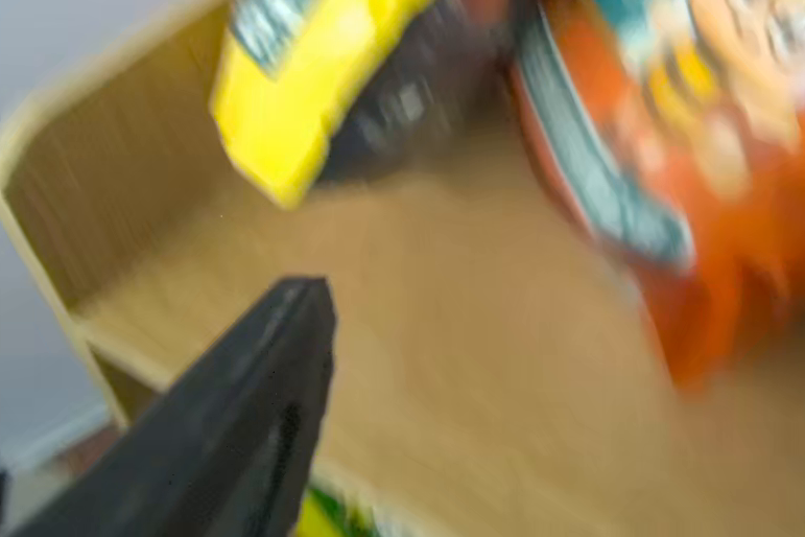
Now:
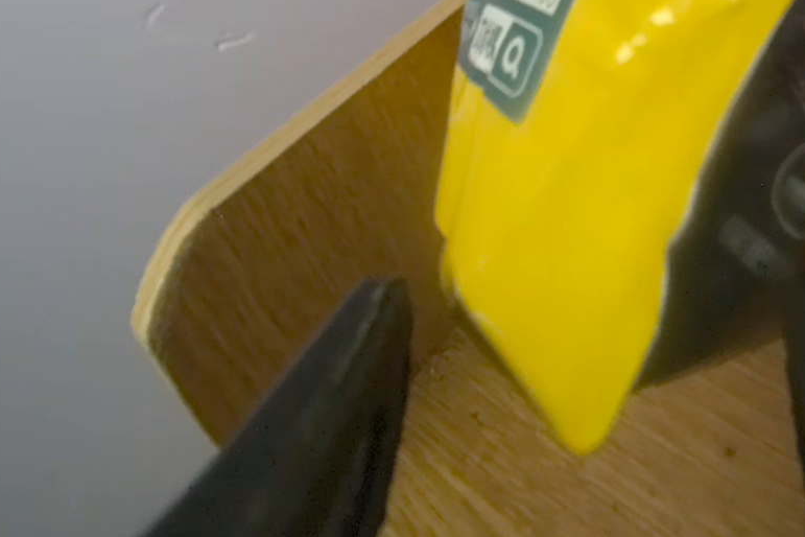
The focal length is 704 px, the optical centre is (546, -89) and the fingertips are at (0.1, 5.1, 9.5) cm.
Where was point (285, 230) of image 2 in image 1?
[97, 130]
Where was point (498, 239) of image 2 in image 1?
[259, 135]
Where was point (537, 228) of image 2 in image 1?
[280, 130]
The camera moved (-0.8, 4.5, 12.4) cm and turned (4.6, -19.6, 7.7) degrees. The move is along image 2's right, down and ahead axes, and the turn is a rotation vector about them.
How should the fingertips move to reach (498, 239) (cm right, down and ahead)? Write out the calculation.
In image 1: (259, 135)
Lens distortion: small, but non-square pixels can throw off triangulation
Depth by eye: about 9.6 cm
Right of the camera: about -0.7 cm
Down from the camera: about 4.2 cm
From the fingertips = (right, down, depth) - fingertips = (-0.7, 4.2, 9.6) - (0.1, 5.1, 9.5) = (-0.8, -0.9, 0.1) cm
If I closed now, would that point be between the fingertips? yes
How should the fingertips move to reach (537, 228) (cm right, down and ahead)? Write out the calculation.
In image 1: (280, 130)
Lens distortion: small, but non-square pixels can throw off triangulation
Depth by eye: about 9.2 cm
Right of the camera: about -0.1 cm
Down from the camera: about 3.9 cm
From the fingertips = (right, down, depth) - fingertips = (-0.1, 3.9, 9.2) - (0.1, 5.1, 9.5) = (-0.2, -1.2, -0.3) cm
If I closed now, would that point be between the fingertips? maybe
